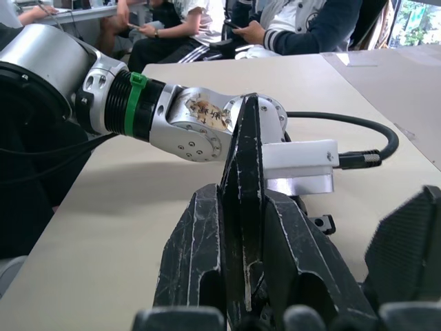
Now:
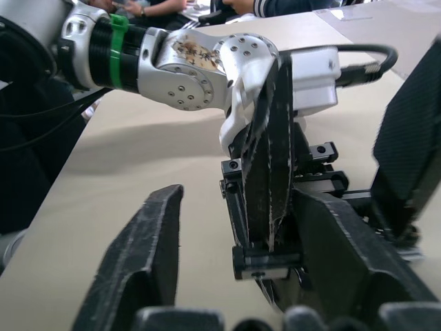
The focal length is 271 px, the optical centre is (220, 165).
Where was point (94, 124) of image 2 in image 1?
[95, 158]
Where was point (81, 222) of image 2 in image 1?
[76, 266]
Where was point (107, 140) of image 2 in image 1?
[109, 175]
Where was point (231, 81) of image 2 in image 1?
hidden
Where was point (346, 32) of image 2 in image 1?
[353, 80]
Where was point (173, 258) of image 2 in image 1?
on the gripper
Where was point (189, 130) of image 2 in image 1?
[192, 173]
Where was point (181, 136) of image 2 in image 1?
[183, 179]
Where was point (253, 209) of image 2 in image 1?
on the gripper
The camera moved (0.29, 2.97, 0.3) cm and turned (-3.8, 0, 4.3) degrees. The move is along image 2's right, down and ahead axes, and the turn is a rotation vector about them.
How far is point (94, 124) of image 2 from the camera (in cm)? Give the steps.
Match in image 1: (95, 158)
Lens distortion: small
Corrected for the turn = (95, 158) rotated by (3.8, 0, -4.3) degrees = (94, 149)
Disparity in y = 149 − 124 = 25 px
Pixels from centre = 149 − 165 = -16 px
Depth = (focal length × move down − pixels from centre × move ahead) / disparity = (271 × 2.97 − (-16) × 0.3) / 25 = (804.87 − (-4.8)) / 25 = 809.67 / 25 = 32.4 cm
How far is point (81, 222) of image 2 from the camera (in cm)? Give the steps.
Match in image 1: (76, 266)
Lens distortion: small
Corrected for the turn = (76, 266) rotated by (3.8, 0, -4.3) degrees = (86, 256)
Disparity in y = 256 − 222 = 34 px
Pixels from centre = 256 − 165 = 91 px
Depth = (focal length × move down − pixels from centre × move ahead) / disparity = (271 × 2.97 − 91 × 0.3) / 34 = (804.87 − 27.3) / 34 = 777.57 / 34 = 22.9 cm
